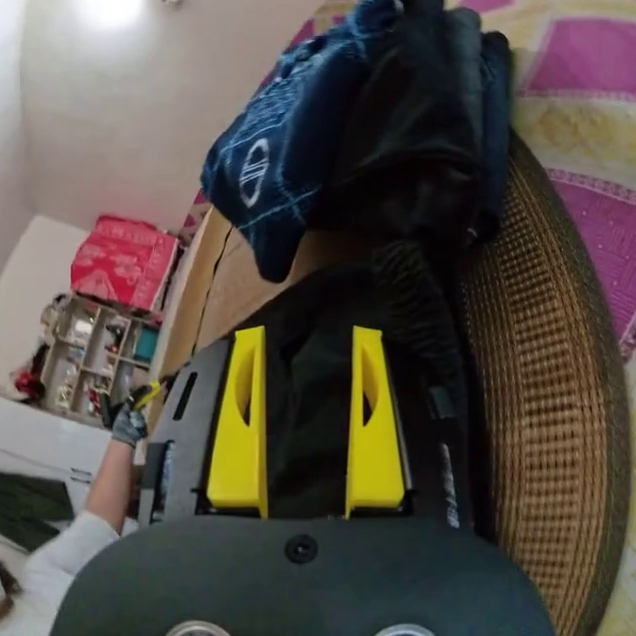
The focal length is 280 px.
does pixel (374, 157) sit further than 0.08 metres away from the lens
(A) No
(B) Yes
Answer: B
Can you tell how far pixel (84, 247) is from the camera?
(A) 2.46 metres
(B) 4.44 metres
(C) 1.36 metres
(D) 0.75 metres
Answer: A
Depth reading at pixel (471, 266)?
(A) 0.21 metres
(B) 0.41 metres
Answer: A
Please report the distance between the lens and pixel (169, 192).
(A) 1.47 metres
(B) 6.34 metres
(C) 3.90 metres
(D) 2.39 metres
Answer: D
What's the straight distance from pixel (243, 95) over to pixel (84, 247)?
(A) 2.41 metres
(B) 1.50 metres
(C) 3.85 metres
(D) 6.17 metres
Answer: A
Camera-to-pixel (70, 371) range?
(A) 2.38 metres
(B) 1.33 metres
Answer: A
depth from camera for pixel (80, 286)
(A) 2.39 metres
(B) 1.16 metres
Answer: A
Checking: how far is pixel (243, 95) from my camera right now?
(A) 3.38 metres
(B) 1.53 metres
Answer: B
